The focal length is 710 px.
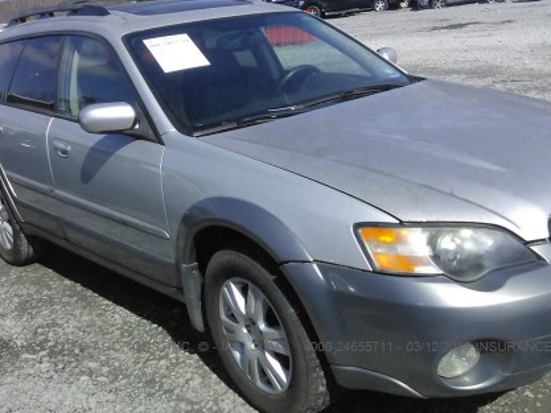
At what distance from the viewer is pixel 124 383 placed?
3.57m

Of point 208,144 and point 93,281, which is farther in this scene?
point 93,281

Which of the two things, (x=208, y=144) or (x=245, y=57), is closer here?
(x=208, y=144)

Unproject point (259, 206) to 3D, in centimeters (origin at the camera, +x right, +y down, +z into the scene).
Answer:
(-6, 0, 281)

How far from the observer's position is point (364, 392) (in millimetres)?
3214

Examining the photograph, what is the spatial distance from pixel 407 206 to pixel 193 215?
1006mm

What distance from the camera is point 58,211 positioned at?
427cm

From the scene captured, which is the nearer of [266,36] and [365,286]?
[365,286]

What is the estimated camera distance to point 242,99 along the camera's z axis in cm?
356

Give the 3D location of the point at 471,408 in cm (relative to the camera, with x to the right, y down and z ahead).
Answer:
(84, 86, 303)

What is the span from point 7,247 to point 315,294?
11.3ft

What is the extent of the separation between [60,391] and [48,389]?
0.07 metres

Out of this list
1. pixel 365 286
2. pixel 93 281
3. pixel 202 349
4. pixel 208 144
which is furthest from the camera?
pixel 93 281

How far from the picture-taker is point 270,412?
10.1 ft

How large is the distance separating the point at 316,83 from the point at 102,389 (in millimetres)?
1925

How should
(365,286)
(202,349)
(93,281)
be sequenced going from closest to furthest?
(365,286), (202,349), (93,281)

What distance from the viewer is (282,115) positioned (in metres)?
3.44

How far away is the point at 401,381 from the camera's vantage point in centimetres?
257

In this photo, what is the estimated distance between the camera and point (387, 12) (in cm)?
3477

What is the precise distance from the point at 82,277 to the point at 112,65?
1855mm

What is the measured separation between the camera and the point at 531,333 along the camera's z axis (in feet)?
7.95

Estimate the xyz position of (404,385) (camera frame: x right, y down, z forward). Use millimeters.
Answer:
(470, 651, 2569)

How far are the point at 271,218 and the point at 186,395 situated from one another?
3.76ft
